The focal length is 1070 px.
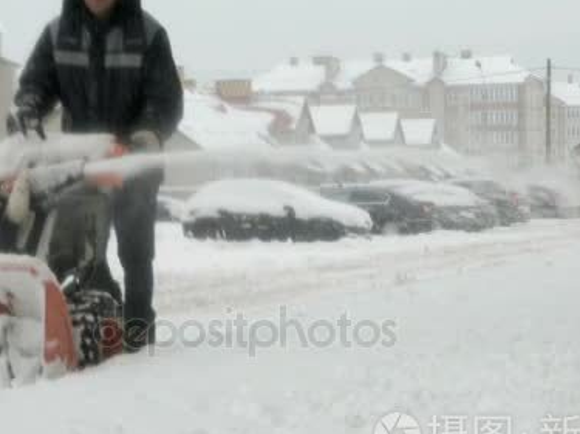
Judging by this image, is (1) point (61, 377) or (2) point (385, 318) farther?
(2) point (385, 318)

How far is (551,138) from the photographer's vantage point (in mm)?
43685

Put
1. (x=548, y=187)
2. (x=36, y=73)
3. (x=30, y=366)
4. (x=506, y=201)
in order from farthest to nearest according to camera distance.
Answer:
(x=506, y=201) > (x=548, y=187) > (x=36, y=73) > (x=30, y=366)

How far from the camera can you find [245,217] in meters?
19.4

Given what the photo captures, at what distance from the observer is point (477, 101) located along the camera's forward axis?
6862 cm

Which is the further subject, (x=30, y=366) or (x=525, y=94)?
(x=525, y=94)

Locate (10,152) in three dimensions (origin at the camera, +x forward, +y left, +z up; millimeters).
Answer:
(4546, 1198, 278)

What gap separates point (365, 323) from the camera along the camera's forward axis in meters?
6.02

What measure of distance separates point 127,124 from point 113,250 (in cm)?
1055

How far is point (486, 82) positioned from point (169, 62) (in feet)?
217

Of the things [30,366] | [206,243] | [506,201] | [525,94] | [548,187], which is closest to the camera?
[30,366]

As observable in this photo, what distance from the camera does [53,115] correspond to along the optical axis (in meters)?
5.17

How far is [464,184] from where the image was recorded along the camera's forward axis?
2596cm

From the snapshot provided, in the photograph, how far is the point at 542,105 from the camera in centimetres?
5429

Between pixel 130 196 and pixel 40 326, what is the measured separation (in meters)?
0.99

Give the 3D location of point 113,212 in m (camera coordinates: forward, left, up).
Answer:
(4.95, 0.82, 0.02)

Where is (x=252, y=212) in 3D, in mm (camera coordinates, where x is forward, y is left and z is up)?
(19337, 671, 84)

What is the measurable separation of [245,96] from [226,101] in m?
1.77

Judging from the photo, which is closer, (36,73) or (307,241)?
(36,73)

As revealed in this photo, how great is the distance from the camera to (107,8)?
481 centimetres

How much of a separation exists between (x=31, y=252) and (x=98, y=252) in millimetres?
351

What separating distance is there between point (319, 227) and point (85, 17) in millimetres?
14628

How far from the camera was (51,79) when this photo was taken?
5.04 metres
